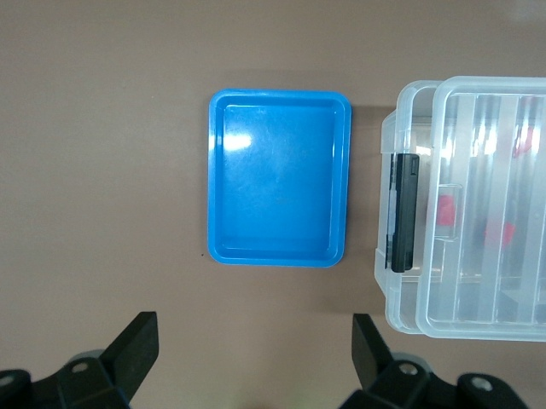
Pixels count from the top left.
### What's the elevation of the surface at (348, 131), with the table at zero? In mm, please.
24 millimetres

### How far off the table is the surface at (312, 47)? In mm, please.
0 millimetres

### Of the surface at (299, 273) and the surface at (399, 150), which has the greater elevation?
the surface at (399, 150)

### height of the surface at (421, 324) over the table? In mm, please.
169 millimetres

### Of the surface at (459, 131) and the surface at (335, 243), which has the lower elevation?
the surface at (335, 243)

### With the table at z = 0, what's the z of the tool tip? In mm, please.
499 millimetres

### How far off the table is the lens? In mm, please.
654 millimetres

